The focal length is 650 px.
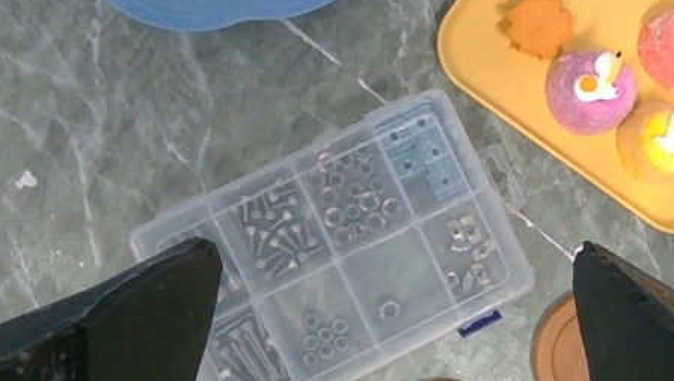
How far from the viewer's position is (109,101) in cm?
42.7

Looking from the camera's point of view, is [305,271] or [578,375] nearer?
[305,271]

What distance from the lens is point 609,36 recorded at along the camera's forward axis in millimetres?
414

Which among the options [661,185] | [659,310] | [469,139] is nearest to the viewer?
[659,310]

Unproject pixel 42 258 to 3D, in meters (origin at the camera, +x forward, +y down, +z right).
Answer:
(0.428, 0.042, -0.179)

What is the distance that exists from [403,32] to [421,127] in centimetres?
7.8

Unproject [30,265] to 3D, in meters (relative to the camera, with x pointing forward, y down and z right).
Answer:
(0.428, 0.046, -0.186)

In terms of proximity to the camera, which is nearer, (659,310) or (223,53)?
(659,310)

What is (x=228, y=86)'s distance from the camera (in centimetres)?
42.5

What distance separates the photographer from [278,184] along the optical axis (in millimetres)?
384

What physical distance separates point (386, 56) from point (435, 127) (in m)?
0.07

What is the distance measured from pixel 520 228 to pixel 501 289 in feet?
0.19

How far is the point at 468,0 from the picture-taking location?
41.6 cm

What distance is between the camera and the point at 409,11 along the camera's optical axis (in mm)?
422

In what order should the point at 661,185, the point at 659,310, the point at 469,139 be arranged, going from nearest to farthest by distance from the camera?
1. the point at 659,310
2. the point at 469,139
3. the point at 661,185

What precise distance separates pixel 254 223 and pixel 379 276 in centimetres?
7.8

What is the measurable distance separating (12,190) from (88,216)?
0.158 ft

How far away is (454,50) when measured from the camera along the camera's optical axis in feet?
1.37

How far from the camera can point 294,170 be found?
384 mm

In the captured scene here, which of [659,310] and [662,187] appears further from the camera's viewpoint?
[662,187]

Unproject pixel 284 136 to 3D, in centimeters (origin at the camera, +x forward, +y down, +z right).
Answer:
(42.4, -3.5, -3.2)

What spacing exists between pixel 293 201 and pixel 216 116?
0.08 metres

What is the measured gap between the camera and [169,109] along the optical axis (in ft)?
1.40
